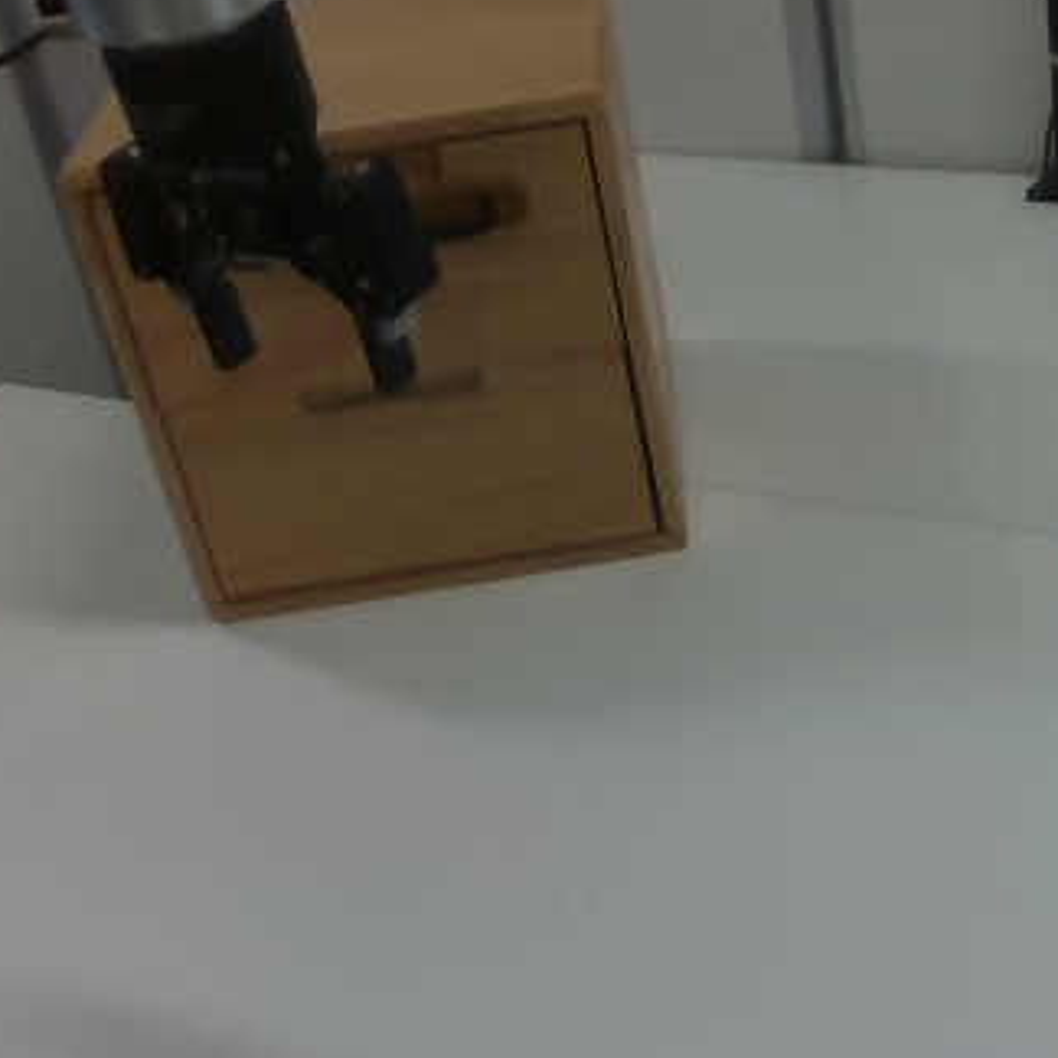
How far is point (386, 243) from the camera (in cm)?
80.5
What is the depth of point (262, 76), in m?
0.778
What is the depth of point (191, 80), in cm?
76.5
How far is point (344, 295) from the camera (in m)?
0.828
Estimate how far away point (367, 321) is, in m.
0.836
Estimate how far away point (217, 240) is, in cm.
84.5
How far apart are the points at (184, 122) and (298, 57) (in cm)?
5.5
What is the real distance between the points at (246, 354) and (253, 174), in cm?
11.7
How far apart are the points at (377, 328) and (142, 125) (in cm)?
12.2
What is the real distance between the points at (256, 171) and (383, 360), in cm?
9.3
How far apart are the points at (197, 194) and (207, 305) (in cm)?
6.2
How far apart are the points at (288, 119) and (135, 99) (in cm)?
5.9
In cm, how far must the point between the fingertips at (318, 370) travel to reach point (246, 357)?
4.4
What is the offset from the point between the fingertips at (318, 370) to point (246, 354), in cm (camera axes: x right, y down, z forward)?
-3.8, -1.0, 2.0
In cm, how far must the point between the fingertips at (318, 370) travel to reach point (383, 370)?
5.2
